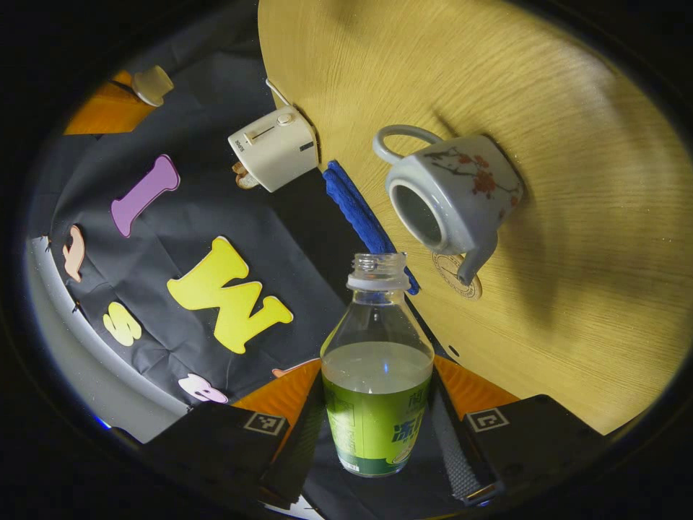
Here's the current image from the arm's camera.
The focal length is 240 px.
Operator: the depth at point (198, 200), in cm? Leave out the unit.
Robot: 54.5
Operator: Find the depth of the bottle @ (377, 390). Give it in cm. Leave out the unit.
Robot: 8.7
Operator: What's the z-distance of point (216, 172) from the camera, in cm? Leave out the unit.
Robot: 52.7
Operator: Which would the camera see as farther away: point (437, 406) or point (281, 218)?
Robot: point (281, 218)
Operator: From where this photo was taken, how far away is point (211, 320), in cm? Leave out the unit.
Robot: 61.4
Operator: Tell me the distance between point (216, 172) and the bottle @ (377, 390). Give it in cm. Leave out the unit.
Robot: 67.3
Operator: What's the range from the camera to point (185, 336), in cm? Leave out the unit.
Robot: 61.3
